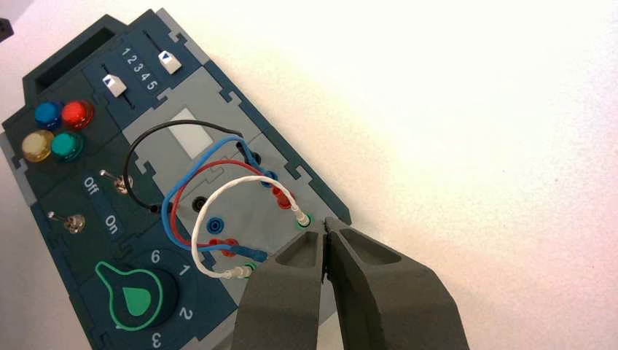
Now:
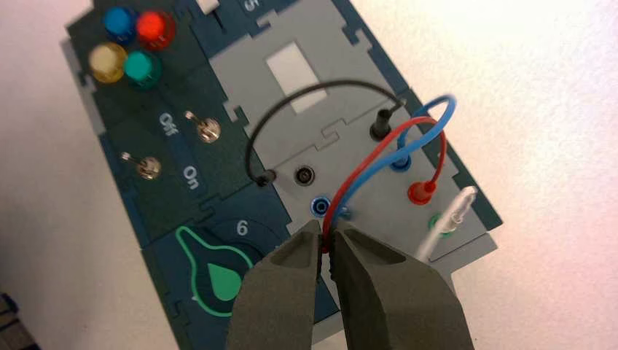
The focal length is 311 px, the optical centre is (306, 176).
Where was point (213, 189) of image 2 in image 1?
[130, 230]
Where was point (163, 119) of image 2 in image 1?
[87, 182]
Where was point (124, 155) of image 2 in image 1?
[50, 214]
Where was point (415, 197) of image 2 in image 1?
[282, 203]
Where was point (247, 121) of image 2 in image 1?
[154, 171]
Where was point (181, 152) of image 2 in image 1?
[102, 206]
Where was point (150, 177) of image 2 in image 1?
[76, 231]
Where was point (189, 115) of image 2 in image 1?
[102, 173]
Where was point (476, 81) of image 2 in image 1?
[344, 115]
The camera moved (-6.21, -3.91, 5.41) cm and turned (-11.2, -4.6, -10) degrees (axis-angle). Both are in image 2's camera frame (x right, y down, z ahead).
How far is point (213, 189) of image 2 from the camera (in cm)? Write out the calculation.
Match in image 1: (130, 230)
Lens distortion: small
Corrected for the turn = (130, 230) rotated by (11.2, 4.6, 10) degrees = (161, 140)
Parallax in x = 161 - 213 = -52 px
Pixels from centre = 161 - 306 = -145 px
Depth = (focal length * move right - pixels from centre * move ahead) / parallax = (311 * (-6.21) - (-145) * 5.41) / (-52) = (-1931.31 - (-784.45)) / (-52) = -1146.86 / (-52) = 22.1 cm
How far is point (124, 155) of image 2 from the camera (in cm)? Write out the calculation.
Match in image 1: (50, 214)
Lens distortion: small
Corrected for the turn = (50, 214) rotated by (11.2, 4.6, 10) degrees = (90, 112)
Parallax in y = 112 - 155 = -43 px
Pixels from centre = 112 - 176 = -64 px
Depth = (focal length * move down - pixels from centre * move ahead) / parallax = (311 * (-3.91) - (-64) * 5.41) / (-43) = (-1216.01 - (-346.24)) / (-43) = -869.77 / (-43) = 20.2 cm
